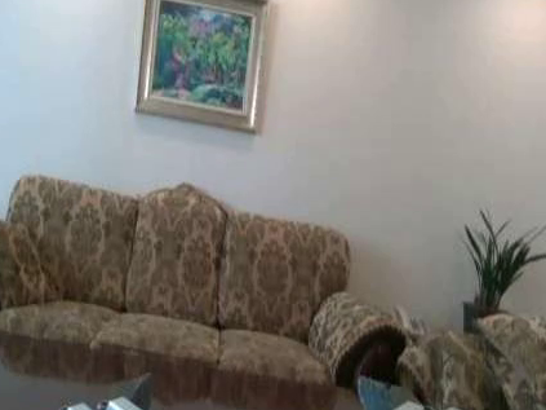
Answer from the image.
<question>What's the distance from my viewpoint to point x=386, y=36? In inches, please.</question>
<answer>Roughly 116.3 inches.</answer>
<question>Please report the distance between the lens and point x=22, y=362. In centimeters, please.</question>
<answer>Point x=22, y=362 sits about 120.9 centimeters away.</answer>
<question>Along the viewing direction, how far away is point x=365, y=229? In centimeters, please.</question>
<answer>I'd say 288.7 centimeters.</answer>
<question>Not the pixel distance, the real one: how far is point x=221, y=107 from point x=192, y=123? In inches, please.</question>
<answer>Approximately 8.0 inches.</answer>
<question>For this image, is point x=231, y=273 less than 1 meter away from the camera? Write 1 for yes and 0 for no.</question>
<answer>0</answer>
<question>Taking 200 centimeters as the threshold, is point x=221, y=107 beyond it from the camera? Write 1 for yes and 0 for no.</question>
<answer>1</answer>
